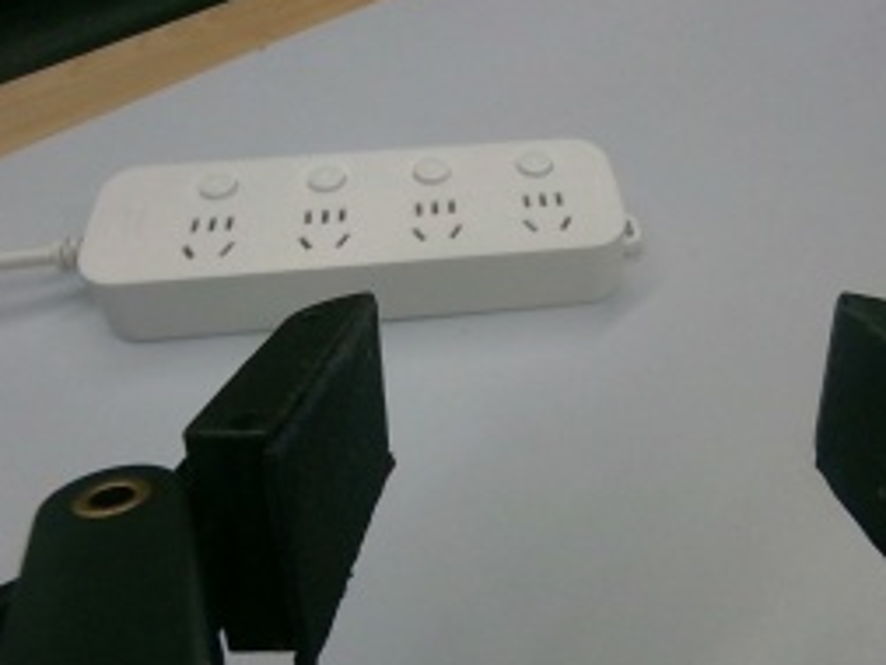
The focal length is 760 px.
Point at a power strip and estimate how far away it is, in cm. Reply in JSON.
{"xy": [464, 229], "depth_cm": 29.0}
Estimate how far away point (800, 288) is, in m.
0.321
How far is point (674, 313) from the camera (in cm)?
31.0
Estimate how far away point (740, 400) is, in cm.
28.5
